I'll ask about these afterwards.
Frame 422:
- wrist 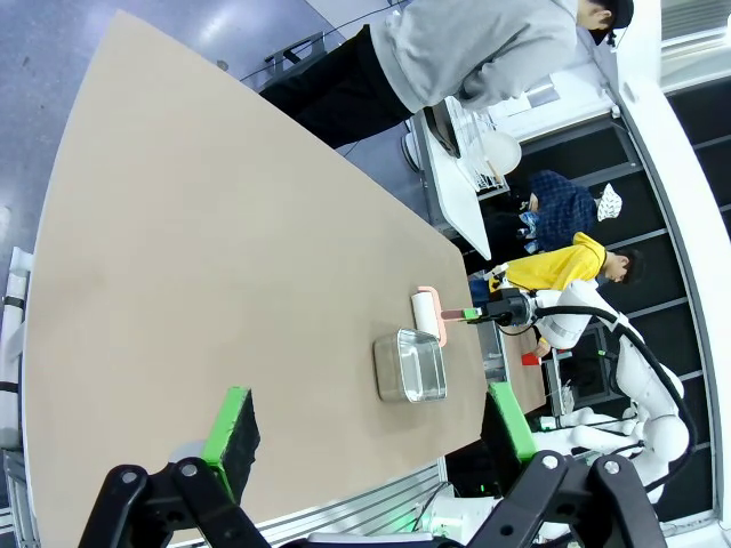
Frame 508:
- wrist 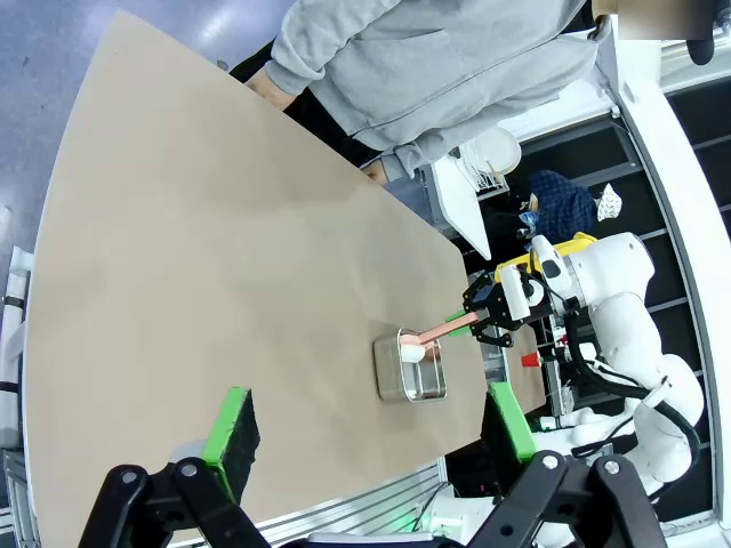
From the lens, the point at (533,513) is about 8 centimetres away.
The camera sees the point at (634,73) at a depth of 352 centimetres.
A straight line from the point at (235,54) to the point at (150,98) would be 179 centimetres long.
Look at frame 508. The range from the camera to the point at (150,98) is 41 centimetres.
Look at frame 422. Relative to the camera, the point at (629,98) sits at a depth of 383 centimetres.
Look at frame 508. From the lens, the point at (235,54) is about 186 centimetres away.
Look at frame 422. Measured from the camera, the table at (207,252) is 44 centimetres away.
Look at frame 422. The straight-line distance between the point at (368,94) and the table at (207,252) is 88 centimetres.
